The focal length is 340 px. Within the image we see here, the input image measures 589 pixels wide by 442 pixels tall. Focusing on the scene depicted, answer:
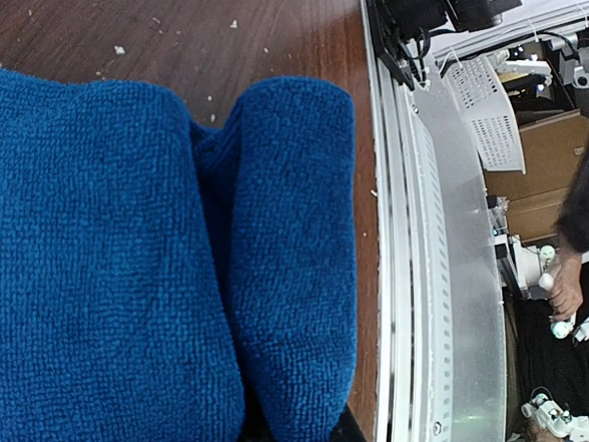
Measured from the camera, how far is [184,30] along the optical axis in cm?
10.8

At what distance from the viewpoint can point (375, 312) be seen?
165 millimetres

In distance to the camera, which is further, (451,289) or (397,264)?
(451,289)

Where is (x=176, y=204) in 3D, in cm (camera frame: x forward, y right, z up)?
(6.7, -2.4, 0.3)

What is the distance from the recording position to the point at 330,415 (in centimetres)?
6.6

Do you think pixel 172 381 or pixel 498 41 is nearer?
pixel 172 381

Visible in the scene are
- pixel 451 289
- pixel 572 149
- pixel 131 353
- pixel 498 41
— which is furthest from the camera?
pixel 572 149

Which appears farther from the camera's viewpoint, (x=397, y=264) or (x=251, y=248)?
(x=397, y=264)

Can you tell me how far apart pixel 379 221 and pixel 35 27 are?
0.600 feet

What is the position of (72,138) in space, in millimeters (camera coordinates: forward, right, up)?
(56, -44, 17)

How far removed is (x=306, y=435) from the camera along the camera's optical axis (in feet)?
0.206

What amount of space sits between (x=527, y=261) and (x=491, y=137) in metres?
0.356

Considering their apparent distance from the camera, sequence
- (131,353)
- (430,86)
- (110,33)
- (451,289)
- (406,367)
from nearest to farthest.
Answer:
(131,353) → (110,33) → (406,367) → (451,289) → (430,86)

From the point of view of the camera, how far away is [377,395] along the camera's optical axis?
0.149m

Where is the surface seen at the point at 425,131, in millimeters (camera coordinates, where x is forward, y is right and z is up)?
(328, 137, 94)

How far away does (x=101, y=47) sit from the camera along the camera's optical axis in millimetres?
81

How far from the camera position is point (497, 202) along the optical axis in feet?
1.991

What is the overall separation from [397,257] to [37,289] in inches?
7.36

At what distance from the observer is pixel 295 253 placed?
0.072 m

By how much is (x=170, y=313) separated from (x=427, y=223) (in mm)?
231

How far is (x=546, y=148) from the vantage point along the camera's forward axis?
1.953m

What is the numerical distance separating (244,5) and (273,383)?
160 mm
